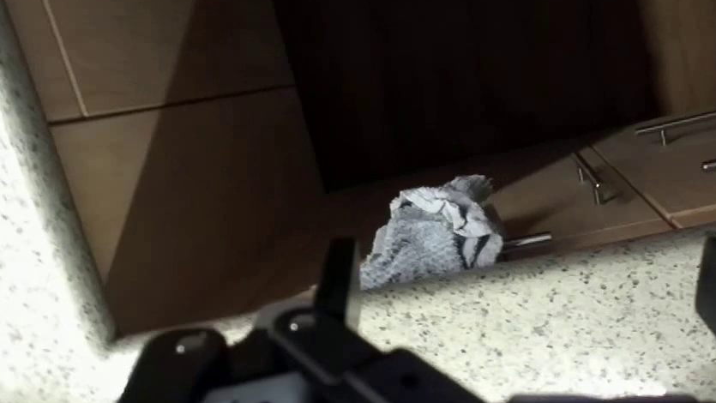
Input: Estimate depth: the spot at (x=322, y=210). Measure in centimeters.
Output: The depth of the spot at (x=322, y=210) is 108.7 centimeters.
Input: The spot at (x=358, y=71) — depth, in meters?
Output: Relative to the camera, the spot at (x=358, y=71) sits at a depth of 1.249 meters.
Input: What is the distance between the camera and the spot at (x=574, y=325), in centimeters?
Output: Relative to the camera, the spot at (x=574, y=325) sits at a depth of 43.4 centimeters.
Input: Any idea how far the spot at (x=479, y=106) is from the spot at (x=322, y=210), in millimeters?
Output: Straight-line distance, the spot at (x=479, y=106) to the spot at (x=322, y=210): 385 millimeters.
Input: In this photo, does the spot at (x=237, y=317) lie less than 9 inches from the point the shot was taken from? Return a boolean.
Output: False
